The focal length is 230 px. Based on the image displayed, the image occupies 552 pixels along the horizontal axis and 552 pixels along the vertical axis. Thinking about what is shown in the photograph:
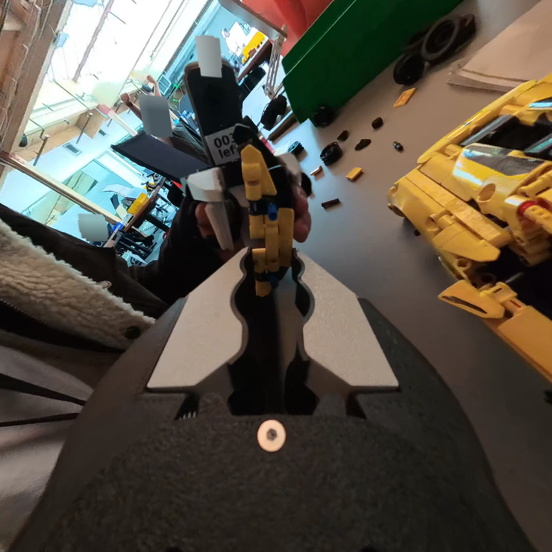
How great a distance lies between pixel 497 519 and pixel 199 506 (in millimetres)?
54

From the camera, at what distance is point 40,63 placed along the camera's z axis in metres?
3.396

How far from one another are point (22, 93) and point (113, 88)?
169.6cm

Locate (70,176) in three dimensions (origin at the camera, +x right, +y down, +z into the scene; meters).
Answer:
(-4.261, -2.063, 4.797)

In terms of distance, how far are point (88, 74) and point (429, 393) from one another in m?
6.910

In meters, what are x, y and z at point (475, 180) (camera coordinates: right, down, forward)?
(0.103, -0.049, 0.120)

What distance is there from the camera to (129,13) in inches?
160.78

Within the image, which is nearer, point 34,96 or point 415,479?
point 415,479

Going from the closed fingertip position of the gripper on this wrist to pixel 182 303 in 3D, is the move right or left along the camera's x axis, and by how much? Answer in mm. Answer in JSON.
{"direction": "left", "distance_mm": 36}

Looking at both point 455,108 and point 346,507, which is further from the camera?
point 455,108

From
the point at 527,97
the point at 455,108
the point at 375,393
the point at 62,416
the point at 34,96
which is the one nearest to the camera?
the point at 375,393

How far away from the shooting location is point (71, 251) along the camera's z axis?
0.282 metres

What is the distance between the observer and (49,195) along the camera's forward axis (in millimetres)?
4686

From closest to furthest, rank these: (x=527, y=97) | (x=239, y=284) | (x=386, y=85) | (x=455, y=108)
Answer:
1. (x=239, y=284)
2. (x=527, y=97)
3. (x=455, y=108)
4. (x=386, y=85)

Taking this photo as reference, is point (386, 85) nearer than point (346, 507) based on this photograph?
No

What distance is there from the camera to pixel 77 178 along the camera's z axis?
191.98 inches

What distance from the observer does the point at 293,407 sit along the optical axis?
0.612 ft

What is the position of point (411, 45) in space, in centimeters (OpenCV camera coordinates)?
(19.1, -32.4, 32.6)

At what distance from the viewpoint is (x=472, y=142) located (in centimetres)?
14.1

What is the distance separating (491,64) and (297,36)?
0.816m

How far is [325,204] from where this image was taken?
295mm

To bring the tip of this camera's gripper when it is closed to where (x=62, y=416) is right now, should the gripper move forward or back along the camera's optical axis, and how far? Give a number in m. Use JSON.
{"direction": "forward", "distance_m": 0.040}

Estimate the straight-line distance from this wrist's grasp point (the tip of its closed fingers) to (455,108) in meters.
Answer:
0.254

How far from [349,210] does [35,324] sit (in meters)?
0.336

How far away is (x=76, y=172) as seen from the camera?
16.000 feet

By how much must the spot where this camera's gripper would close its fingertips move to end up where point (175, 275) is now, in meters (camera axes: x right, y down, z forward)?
(-0.152, 0.014, 0.200)

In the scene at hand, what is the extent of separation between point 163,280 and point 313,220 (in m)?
0.247
